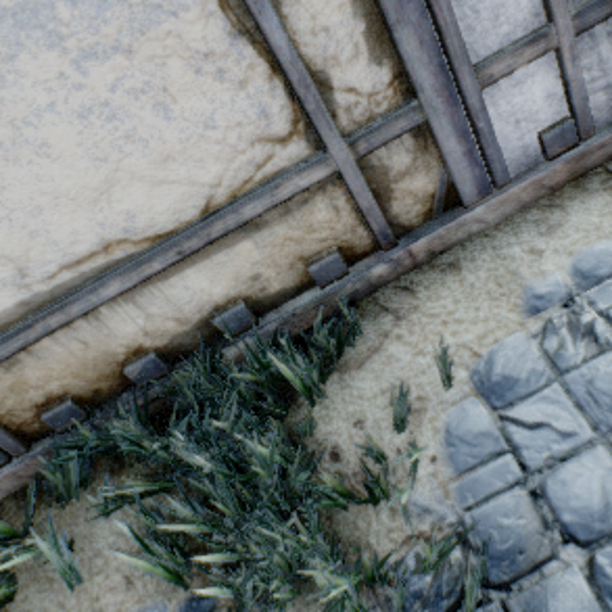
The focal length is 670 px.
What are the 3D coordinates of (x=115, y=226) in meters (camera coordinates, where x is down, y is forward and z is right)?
(-0.30, 2.38, -0.67)

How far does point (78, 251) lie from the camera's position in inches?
94.9

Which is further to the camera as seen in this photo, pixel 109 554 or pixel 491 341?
pixel 109 554

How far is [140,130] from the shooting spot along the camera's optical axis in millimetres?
2157

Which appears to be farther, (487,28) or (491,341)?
(491,341)

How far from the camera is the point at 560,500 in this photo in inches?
80.1

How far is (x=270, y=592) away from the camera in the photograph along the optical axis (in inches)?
88.4

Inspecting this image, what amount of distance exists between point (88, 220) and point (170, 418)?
0.85m

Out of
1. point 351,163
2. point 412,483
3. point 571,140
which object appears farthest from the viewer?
point 571,140

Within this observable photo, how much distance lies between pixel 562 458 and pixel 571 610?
0.41 metres

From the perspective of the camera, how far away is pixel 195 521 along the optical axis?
241cm

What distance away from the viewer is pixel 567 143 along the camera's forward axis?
2583 mm

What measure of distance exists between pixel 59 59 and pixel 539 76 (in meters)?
1.69

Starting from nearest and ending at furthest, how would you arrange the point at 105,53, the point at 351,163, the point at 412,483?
the point at 105,53
the point at 412,483
the point at 351,163

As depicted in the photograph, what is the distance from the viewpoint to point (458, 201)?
270 centimetres

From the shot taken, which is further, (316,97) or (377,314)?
(377,314)

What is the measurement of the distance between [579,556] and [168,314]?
165cm

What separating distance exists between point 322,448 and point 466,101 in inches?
53.7

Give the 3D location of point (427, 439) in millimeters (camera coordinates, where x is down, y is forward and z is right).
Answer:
(434, 2341, 414)

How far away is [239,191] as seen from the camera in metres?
2.41

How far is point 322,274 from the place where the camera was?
8.92 ft

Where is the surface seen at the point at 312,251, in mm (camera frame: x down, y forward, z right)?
(-234, 2684, 28)

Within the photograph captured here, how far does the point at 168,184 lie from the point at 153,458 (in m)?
1.16
